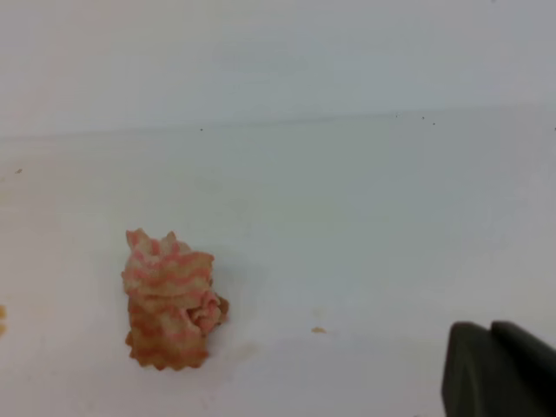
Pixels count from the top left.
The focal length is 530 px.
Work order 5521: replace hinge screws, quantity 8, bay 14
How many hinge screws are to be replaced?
8 screws
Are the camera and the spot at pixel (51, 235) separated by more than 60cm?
no
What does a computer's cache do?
It keeps frequently used data close at hand so it can be accessed faster.
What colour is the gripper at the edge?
Black or dark grey
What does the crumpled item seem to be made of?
It seems to be made of fabric.
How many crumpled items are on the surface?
There is one crumpled item on the surface.
